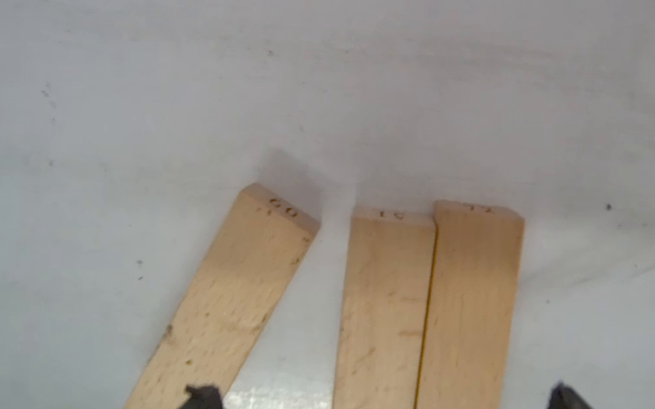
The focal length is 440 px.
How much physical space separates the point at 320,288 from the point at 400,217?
0.04 metres

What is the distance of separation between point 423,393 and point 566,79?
0.10 meters

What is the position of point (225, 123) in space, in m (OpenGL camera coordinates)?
(-0.031, 0.024, -0.141)

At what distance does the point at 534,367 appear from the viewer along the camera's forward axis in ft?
0.46

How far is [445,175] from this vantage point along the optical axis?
0.13 metres

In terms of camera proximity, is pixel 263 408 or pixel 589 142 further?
pixel 263 408

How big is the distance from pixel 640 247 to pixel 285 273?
111 millimetres

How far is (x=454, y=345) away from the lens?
12.8 centimetres

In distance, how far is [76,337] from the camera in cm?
16.1

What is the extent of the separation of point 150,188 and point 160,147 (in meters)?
0.01

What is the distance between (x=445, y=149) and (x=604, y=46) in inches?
2.22

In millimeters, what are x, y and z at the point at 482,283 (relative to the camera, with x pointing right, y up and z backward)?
(45, -21, -123)

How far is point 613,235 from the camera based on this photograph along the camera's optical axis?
13.0cm

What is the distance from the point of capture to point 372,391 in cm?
13.4

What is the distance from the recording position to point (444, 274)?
12.4cm

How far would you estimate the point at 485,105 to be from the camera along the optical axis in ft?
0.42

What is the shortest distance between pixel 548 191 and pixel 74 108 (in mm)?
150

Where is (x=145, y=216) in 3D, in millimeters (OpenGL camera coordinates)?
(-57, -3, -150)

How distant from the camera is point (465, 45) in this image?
0.13m

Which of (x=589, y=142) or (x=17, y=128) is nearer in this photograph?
(x=589, y=142)
